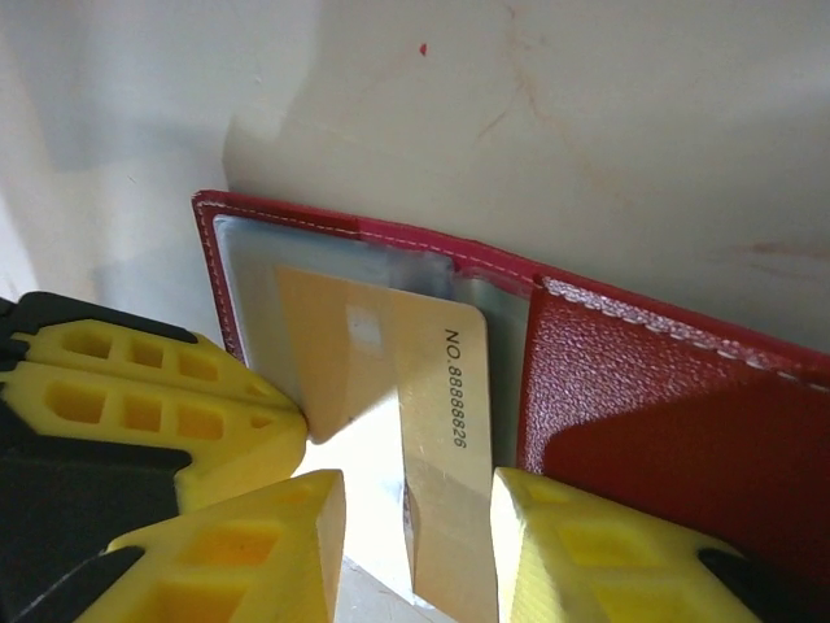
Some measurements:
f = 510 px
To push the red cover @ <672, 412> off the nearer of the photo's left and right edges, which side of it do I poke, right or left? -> left
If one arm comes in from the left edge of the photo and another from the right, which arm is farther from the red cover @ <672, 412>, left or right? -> left
